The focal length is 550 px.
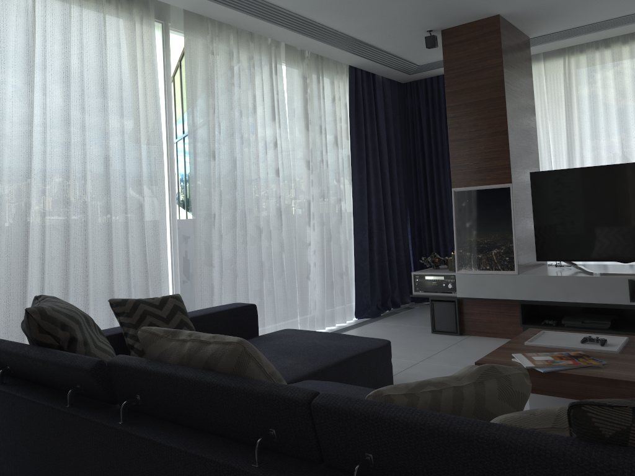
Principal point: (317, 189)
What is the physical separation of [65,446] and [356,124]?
4364 millimetres

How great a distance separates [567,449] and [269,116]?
392 cm

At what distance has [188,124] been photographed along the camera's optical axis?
12.9ft

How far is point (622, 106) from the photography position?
5.09 m

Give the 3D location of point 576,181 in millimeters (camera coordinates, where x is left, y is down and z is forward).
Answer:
(-1945, -59, 4114)

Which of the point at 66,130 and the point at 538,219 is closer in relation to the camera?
the point at 66,130

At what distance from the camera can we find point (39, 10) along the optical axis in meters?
3.19

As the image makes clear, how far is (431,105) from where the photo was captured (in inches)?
244

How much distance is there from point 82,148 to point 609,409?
123 inches

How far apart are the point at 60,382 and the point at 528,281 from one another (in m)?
3.33

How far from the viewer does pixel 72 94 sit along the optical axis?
3329mm

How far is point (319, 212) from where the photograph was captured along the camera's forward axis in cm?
504

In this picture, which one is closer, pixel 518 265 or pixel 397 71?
pixel 518 265

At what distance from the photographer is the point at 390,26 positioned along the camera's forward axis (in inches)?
176

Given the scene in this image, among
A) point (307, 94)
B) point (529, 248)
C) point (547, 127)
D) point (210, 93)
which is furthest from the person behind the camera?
point (547, 127)

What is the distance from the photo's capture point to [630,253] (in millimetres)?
3892

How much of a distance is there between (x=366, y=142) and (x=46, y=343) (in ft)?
13.7

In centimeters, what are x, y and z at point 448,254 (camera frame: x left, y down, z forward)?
(-146, 73, 613)

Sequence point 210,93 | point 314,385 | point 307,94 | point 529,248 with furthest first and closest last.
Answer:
point 307,94
point 529,248
point 210,93
point 314,385

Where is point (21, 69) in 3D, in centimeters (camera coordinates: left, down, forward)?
(165, -67, 306)

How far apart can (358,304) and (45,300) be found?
11.7 feet

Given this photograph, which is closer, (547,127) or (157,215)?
(157,215)

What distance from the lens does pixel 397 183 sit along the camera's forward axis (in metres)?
6.13
